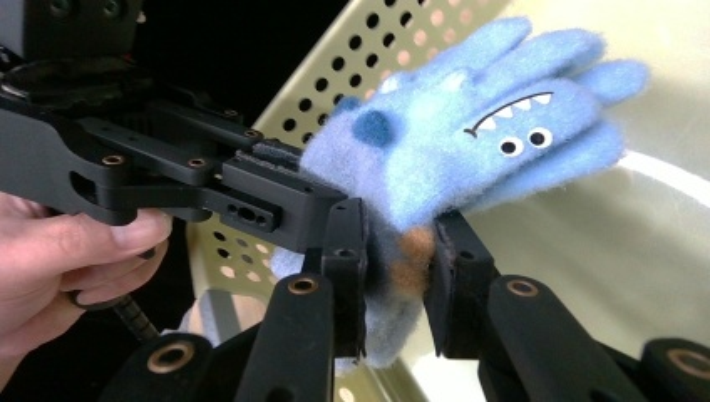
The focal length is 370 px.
how much behind the surface at (298, 282) is the surface at (225, 164)
=> 0.056 m
how much behind the surface at (394, 129) is the surface at (292, 119)
=> 0.101 m
how much behind the surface at (662, 280) is the surface at (195, 255)
=> 0.059 m
how far away is the surface at (57, 298) from the camera in this shot
=> 0.172 m
Estimate, in the real 3D scene, the distance from the surface at (292, 119) to the surface at (394, 129).
=> 0.116 m
how far is the surface at (195, 255) from the surface at (57, 298) in real life
=> 0.063 m
